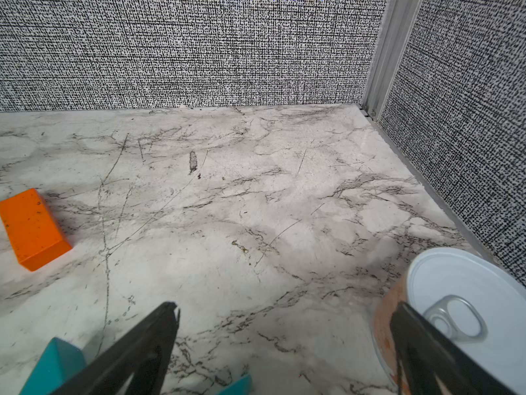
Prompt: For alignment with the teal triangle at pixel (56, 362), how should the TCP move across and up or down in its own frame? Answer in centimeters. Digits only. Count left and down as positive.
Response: 12.9, 4.6

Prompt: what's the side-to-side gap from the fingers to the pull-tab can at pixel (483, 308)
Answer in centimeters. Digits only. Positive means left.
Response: -10.8

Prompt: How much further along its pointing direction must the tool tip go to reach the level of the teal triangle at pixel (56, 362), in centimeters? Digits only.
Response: 0.7

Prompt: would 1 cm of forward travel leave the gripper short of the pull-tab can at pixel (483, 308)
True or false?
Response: true

